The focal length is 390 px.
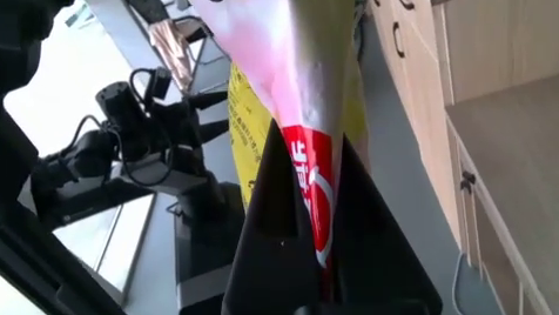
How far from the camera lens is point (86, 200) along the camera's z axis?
2.245 feet

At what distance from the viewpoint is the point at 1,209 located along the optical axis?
269 mm

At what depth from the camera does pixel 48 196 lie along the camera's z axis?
66.5cm

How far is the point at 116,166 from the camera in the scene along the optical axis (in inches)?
26.28

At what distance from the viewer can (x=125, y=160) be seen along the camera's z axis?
0.64m

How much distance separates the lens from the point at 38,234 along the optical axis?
1.013 ft

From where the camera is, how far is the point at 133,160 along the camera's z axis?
64.5 cm

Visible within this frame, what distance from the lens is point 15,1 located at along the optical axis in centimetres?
19.6

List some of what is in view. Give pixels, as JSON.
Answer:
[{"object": "pouch", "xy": [282, 35]}]
